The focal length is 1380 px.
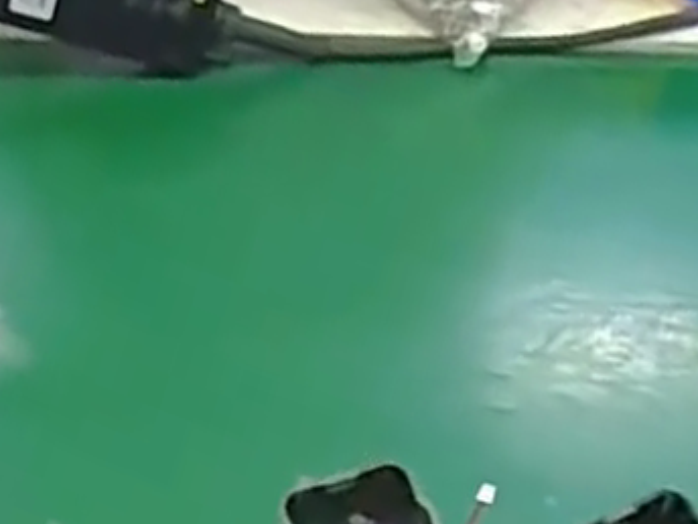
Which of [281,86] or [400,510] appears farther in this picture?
[281,86]

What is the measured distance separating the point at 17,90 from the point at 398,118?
0.629 ft

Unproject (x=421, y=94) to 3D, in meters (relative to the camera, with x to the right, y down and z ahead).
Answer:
(0.034, -0.081, 0.690)

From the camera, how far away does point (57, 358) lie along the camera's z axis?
0.690 meters

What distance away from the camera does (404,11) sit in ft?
2.273

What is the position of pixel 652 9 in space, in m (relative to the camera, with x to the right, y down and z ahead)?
(0.145, -0.122, 0.704)

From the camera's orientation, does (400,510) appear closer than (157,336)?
Yes

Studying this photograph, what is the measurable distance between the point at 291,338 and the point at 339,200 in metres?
0.074

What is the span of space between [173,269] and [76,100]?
0.098m

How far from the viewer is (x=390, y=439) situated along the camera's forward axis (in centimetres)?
69.1

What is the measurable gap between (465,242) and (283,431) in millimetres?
130

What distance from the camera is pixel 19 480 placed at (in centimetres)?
68.6

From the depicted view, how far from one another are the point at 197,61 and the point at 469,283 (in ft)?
0.561

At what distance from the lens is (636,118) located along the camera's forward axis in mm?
682

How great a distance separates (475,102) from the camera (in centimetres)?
68.9

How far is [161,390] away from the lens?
0.696 meters

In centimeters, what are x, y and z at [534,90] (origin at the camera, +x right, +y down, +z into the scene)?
(8.8, -8.2, 68.7)

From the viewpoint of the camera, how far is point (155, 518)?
688 mm

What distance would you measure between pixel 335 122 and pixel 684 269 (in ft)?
0.597

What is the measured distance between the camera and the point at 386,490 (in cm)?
42.5
